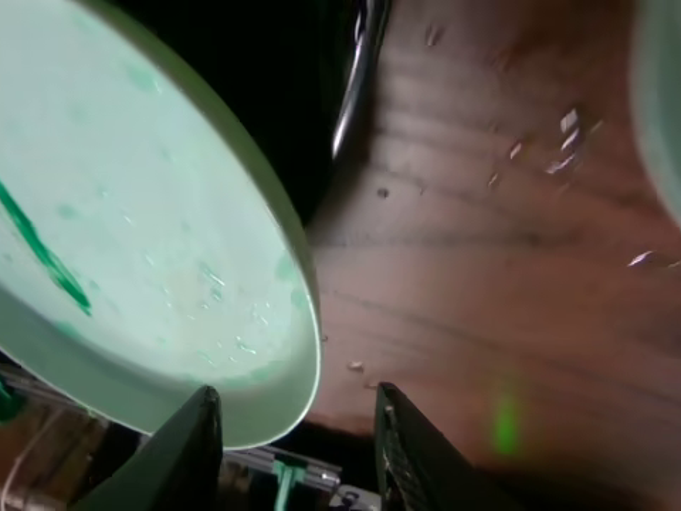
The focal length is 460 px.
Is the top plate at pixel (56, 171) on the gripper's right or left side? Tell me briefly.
Left, that's it.
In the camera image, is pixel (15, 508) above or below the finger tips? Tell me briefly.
In the camera image, pixel (15, 508) is below the finger tips.
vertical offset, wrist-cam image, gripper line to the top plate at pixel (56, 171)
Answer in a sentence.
Jog 3.3 cm up.
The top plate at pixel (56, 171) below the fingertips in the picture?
No.
